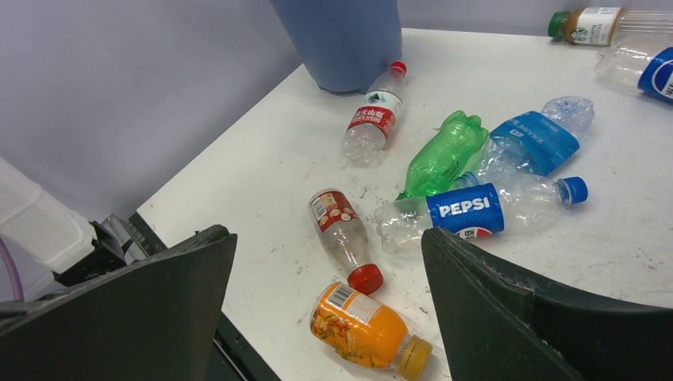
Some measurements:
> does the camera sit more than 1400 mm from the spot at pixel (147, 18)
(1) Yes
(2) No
(2)
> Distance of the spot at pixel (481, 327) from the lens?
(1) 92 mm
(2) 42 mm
(1)
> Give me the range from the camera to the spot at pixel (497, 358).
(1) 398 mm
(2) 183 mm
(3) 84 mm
(3)
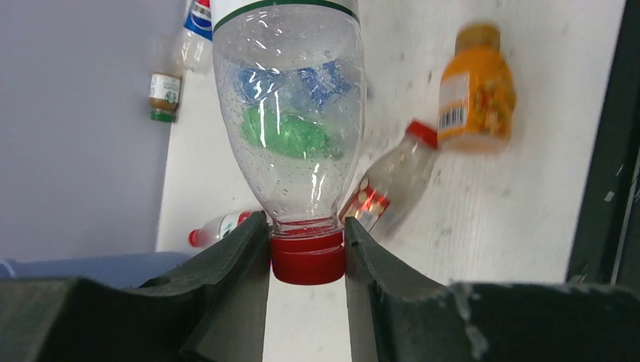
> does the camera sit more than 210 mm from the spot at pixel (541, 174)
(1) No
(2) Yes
(2)
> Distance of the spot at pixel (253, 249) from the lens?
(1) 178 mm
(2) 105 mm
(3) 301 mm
(2)
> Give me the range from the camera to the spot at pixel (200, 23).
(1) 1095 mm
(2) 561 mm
(2)
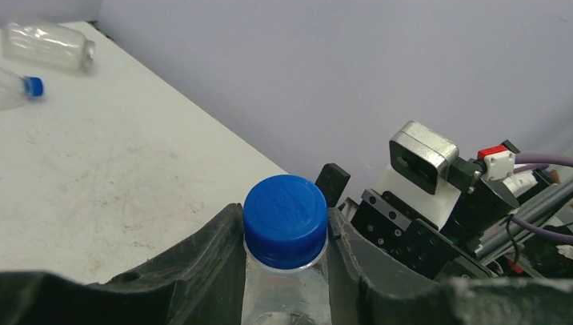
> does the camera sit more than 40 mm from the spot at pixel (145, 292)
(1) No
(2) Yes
(2)
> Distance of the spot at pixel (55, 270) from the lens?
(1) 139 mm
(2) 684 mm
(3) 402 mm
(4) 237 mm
(3)
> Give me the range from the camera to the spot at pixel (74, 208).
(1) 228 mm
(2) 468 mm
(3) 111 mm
(2)
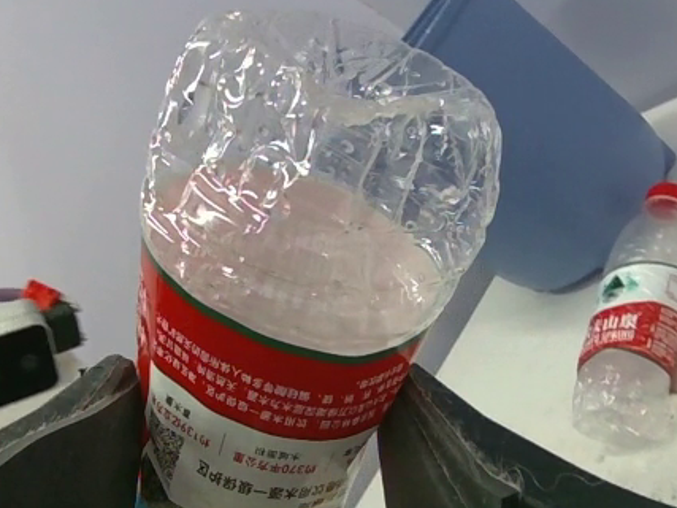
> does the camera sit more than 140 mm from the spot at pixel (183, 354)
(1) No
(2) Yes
(1)
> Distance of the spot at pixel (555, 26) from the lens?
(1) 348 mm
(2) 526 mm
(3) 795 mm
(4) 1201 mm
(3)
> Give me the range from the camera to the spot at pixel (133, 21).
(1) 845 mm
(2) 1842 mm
(1)
